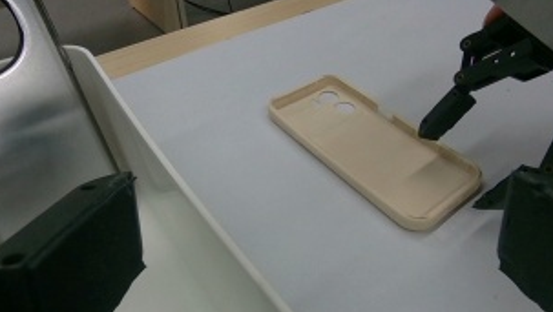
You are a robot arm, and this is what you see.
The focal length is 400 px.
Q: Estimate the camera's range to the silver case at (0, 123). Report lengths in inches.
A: Maybe 8.9 in.
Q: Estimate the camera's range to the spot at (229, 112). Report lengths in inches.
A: The spot at (229, 112) sits about 13.8 in away.
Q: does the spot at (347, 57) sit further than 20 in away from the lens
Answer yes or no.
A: no
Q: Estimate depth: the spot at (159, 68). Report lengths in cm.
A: Its depth is about 40.8 cm.
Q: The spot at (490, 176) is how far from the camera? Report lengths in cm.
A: 29.1 cm.
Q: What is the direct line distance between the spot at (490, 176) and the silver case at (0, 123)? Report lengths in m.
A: 0.323 m
